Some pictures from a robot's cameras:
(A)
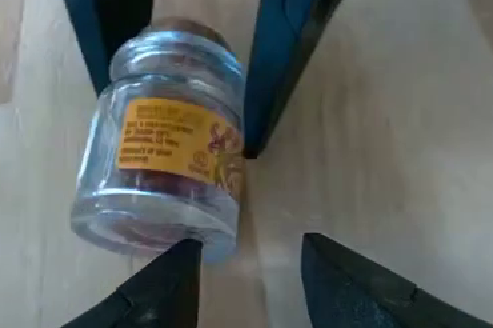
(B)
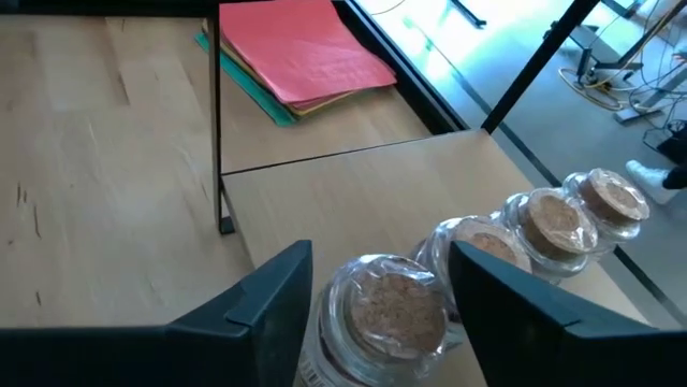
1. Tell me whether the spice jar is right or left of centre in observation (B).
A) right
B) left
A)
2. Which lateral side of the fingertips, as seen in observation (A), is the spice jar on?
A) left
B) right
A)
